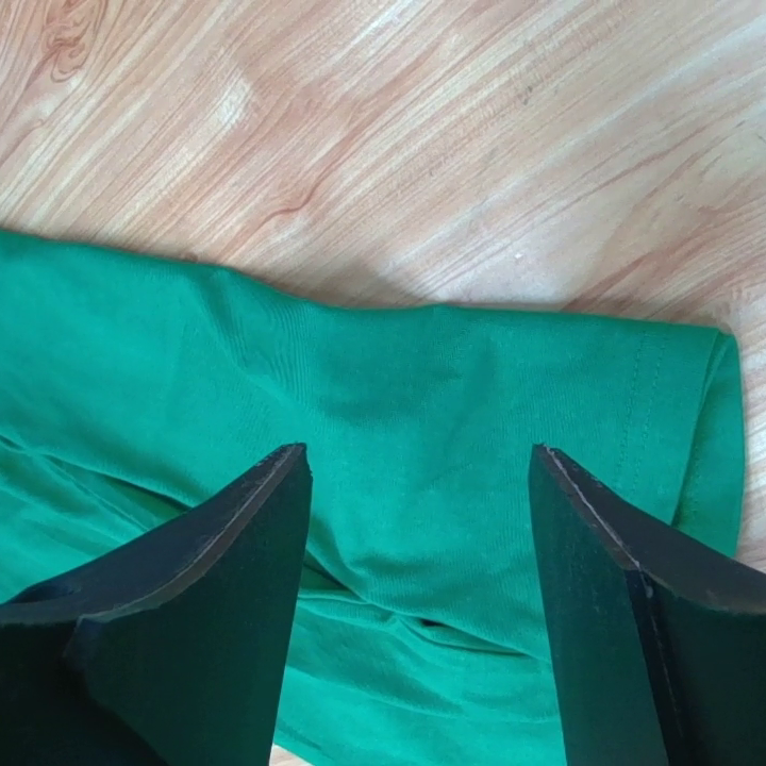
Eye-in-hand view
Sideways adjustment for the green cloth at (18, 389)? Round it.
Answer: Left 20 centimeters.
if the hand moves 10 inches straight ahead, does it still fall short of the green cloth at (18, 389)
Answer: Nope.
